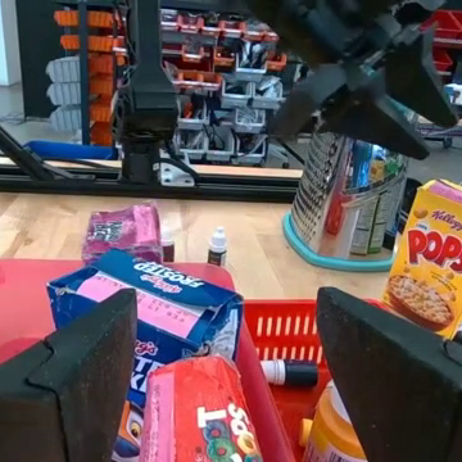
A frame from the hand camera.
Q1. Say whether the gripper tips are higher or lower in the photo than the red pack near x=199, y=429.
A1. Higher

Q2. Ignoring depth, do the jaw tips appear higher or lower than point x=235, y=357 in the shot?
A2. Higher

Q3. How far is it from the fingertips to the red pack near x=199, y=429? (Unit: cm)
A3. Approximately 3.6 cm

